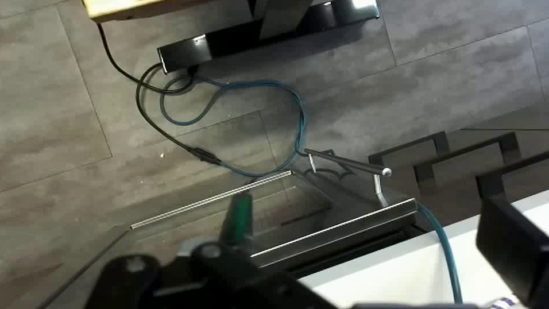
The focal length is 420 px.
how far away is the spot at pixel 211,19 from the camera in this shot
1.26 m.
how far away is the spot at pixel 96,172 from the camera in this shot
1.29 m.
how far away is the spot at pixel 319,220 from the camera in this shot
0.55 m.
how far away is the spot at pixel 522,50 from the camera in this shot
1.36 m.
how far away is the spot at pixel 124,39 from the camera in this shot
1.25 m.
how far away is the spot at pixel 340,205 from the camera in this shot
0.61 m.
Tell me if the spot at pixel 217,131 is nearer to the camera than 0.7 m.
Nope.
